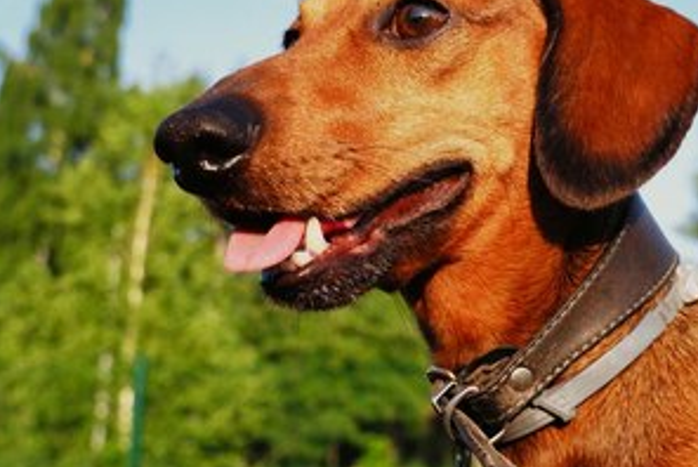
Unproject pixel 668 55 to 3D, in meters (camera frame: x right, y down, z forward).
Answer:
(0.78, -0.44, 2.47)

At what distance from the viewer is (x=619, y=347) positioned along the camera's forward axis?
2389mm

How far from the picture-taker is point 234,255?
2.42m

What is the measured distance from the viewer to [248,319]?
17084 millimetres

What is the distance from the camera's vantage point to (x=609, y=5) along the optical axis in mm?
2577

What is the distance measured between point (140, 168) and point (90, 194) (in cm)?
103

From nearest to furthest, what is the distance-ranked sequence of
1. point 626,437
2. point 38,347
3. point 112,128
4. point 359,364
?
point 626,437
point 38,347
point 112,128
point 359,364

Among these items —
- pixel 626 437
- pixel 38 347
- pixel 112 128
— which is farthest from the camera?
pixel 112 128

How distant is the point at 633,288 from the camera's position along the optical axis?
8.00 ft

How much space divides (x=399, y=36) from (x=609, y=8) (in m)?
0.56

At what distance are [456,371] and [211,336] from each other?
23.6ft

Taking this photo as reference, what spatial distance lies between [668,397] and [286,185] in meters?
1.05

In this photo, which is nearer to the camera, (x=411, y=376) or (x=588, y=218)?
(x=588, y=218)

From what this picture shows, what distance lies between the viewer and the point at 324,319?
77.9ft

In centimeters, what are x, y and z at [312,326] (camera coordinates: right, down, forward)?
(-86, 219, 2330)

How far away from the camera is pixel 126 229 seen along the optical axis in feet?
35.6

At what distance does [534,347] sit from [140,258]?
861 centimetres

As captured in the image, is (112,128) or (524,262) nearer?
(524,262)

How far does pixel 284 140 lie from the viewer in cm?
237

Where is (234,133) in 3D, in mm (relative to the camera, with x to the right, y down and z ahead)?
(-265, -232, 2300)

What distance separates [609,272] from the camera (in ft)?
7.98

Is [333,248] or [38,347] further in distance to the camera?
[38,347]

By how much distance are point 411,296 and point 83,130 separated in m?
28.0
